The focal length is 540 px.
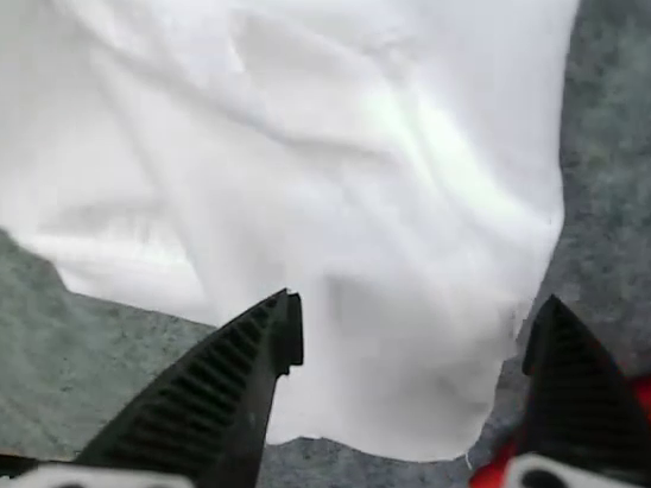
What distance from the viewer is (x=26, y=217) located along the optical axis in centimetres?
14.9

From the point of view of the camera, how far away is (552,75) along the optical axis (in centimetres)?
11.9

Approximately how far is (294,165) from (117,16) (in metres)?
0.052

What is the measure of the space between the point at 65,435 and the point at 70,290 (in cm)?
7.7

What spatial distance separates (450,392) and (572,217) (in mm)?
66

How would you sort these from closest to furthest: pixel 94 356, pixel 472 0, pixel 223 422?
pixel 223 422, pixel 472 0, pixel 94 356

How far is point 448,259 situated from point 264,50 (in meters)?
0.070

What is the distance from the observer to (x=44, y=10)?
12.5 cm

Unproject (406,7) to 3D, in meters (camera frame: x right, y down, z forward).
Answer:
(0.018, -0.051, 0.116)

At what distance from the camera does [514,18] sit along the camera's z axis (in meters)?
0.114

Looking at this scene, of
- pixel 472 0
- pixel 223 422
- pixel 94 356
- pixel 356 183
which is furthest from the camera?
pixel 94 356

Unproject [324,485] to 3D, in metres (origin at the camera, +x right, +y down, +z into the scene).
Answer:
(0.000, 0.093, 0.210)

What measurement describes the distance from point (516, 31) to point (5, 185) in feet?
0.441

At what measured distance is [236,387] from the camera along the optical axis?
0.319 ft

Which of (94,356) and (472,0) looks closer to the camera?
(472,0)

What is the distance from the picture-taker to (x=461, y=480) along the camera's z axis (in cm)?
20.1

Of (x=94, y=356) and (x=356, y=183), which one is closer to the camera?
(x=356, y=183)

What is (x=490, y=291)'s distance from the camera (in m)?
0.146

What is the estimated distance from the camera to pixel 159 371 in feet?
0.608

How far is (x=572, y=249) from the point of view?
145mm

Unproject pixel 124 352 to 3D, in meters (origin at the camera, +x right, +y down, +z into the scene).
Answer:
(-0.067, 0.036, 0.182)

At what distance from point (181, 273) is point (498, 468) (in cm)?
11.5

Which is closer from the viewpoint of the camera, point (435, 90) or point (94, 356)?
point (435, 90)
